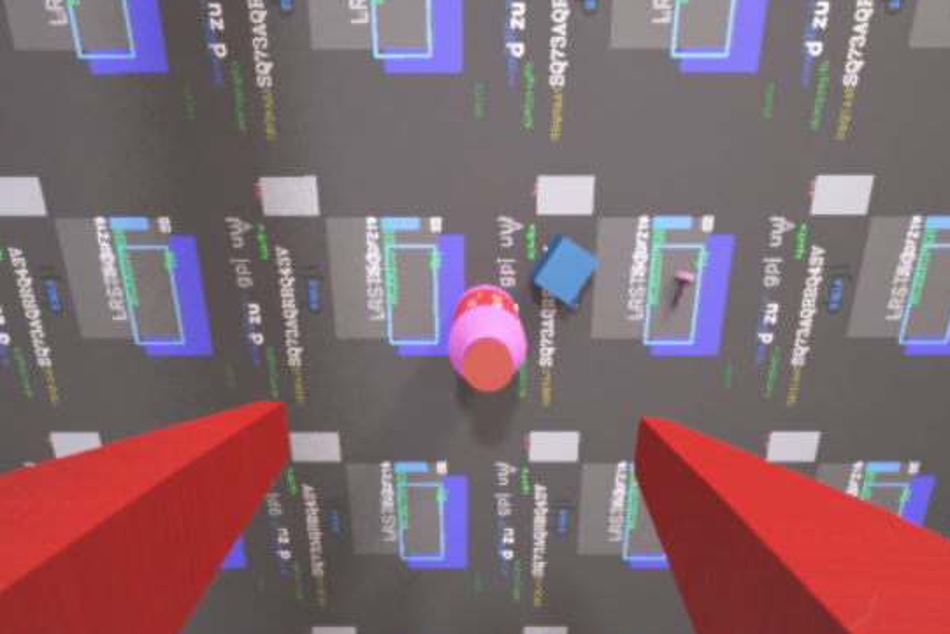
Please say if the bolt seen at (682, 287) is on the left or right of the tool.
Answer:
Right.
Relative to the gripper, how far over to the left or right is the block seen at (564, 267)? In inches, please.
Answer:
2.3 in right.
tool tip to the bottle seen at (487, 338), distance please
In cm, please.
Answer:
21.0 cm.
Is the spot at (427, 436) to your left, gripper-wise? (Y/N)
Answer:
Y.
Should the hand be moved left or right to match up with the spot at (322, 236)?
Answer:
Left.
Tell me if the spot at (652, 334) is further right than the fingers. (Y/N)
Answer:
Y.
